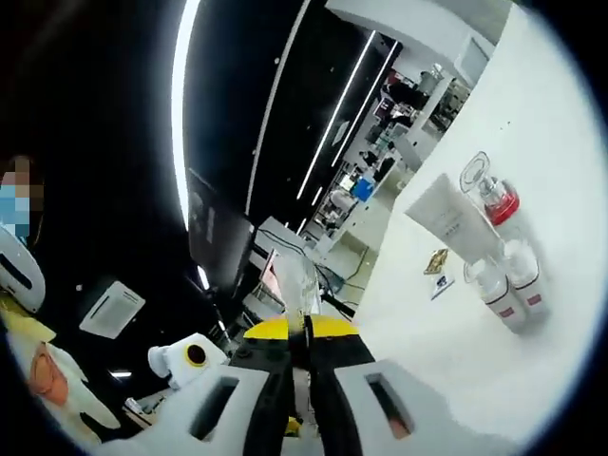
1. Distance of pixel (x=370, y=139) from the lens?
about 495.1 centimetres
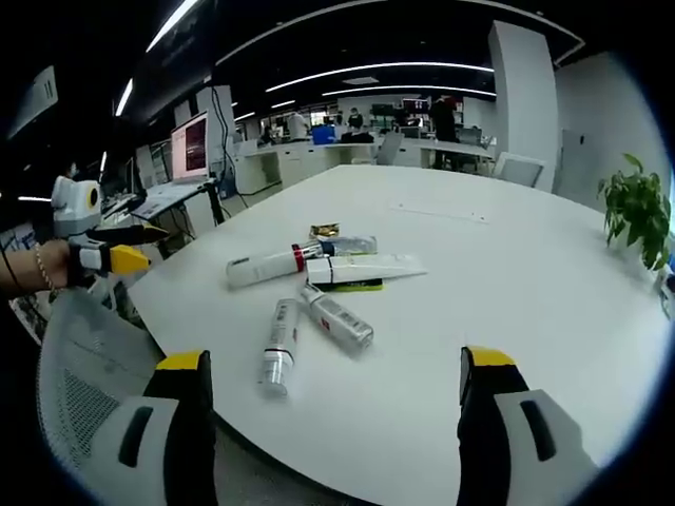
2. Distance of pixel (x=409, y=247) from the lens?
about 41.1 centimetres
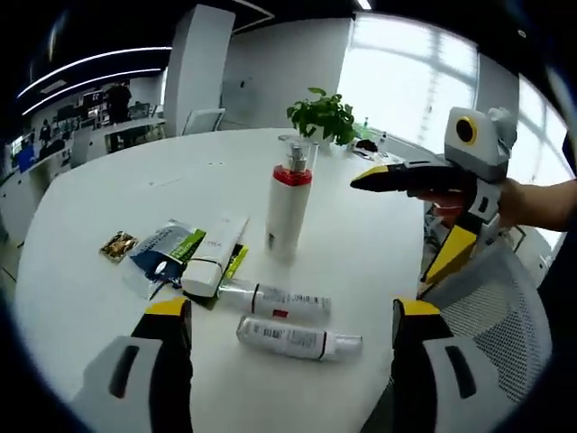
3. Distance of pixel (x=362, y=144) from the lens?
about 137.8 centimetres
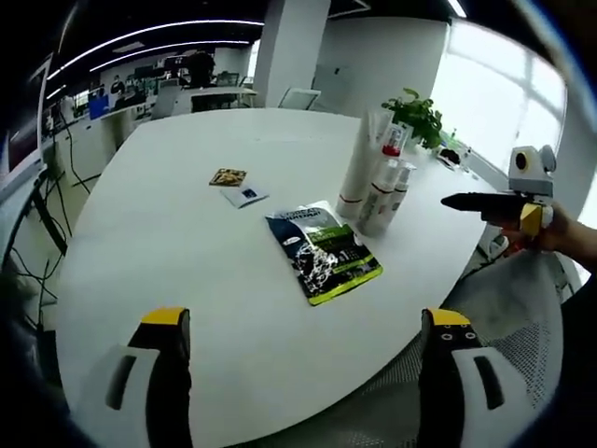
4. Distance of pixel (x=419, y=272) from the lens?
about 26.5 centimetres
